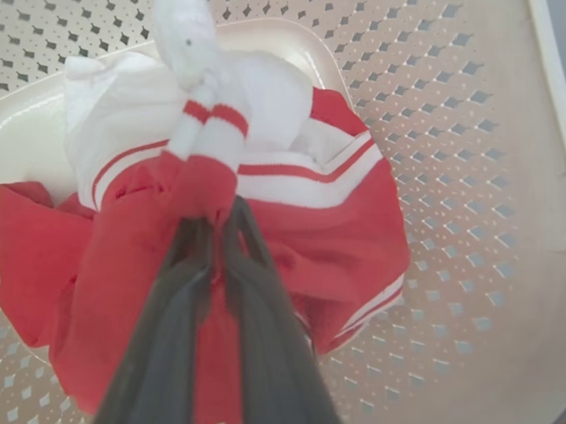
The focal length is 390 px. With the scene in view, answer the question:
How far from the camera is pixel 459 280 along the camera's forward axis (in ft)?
0.72

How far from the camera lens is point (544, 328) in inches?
6.83

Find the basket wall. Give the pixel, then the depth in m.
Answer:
(434, 69), 0.203 m

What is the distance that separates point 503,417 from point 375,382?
0.178ft

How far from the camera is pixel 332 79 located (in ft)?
0.85

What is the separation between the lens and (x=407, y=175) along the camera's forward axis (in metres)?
0.25

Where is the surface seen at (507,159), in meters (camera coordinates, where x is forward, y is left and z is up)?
(0.187, -0.100, 0.024)

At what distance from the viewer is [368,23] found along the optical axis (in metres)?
0.22

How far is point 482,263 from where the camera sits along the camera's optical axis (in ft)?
0.69

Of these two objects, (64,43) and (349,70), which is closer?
(64,43)

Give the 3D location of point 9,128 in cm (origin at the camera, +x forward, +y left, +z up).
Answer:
(21.6, 16.9, 5.1)

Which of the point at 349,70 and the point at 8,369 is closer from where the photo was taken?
the point at 8,369

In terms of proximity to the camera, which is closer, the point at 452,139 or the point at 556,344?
the point at 556,344

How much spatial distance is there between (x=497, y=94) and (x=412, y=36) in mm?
54

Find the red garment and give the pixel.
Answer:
(338,226)

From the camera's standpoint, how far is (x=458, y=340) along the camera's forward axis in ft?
0.65

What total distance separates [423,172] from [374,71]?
0.07m

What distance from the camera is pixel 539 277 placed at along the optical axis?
181 mm

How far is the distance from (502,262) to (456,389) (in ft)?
0.21
